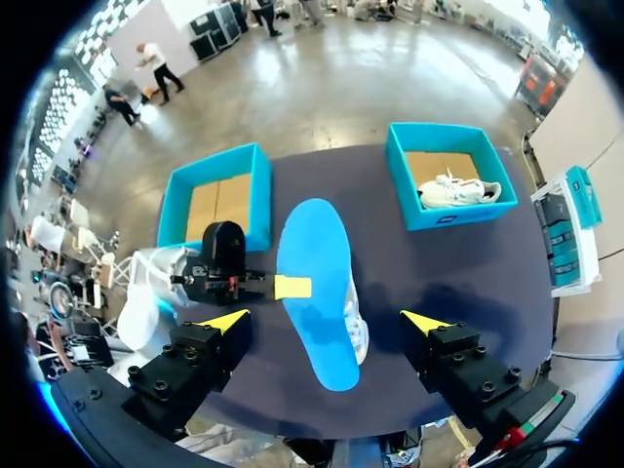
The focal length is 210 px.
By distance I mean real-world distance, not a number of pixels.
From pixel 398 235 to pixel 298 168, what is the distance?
394 mm

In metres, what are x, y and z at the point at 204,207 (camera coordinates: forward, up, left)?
(0.669, 0.122, 0.457)

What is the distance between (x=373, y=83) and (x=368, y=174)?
2.113 meters

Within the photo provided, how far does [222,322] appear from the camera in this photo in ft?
0.272

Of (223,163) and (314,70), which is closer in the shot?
(223,163)

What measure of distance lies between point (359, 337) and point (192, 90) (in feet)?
14.622

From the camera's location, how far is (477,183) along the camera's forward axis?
46.4 cm

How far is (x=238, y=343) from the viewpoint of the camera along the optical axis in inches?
3.32

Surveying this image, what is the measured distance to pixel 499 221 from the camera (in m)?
0.537

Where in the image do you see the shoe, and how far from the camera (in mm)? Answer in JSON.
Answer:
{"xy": [358, 334], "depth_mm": 435}

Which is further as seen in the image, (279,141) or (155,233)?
(279,141)

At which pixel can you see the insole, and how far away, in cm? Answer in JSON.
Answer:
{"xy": [314, 283], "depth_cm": 22.7}

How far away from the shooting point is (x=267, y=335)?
0.535m

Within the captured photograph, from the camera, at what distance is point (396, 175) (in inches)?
22.79

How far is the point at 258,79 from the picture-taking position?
215.9 centimetres

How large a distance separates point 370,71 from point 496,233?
2606 millimetres

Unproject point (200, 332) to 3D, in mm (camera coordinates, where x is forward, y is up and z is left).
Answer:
(65, -37, 50)

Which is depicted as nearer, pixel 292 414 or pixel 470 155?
pixel 292 414

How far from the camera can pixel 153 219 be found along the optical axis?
5.601 ft
